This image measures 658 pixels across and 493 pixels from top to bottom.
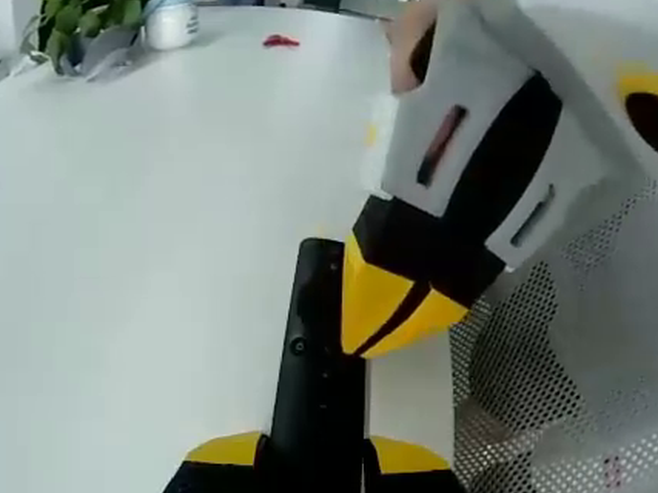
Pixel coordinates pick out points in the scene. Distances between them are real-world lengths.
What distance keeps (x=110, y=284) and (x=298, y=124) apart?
0.226 metres

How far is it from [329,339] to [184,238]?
11.0cm

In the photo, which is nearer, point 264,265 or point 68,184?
point 264,265

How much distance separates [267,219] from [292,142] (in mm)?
103

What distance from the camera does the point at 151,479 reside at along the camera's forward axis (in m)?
0.093

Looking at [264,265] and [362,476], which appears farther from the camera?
[264,265]

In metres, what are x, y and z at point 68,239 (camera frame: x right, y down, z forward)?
(-0.173, -0.009, 0.166)

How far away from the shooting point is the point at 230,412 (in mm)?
121

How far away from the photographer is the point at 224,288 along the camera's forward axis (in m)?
0.164

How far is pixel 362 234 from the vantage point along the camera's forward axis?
10.3 cm

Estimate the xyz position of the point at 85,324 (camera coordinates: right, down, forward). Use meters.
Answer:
(-0.128, 0.038, 0.132)

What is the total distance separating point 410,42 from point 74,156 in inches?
11.84

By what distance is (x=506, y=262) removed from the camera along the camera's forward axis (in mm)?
104

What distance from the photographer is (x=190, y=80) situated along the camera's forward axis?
366mm

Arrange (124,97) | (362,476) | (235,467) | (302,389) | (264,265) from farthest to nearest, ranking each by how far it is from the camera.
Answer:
(124,97) → (264,265) → (302,389) → (362,476) → (235,467)

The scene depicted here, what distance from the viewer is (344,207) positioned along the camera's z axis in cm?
22.5

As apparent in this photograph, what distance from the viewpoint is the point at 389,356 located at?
0.153 m
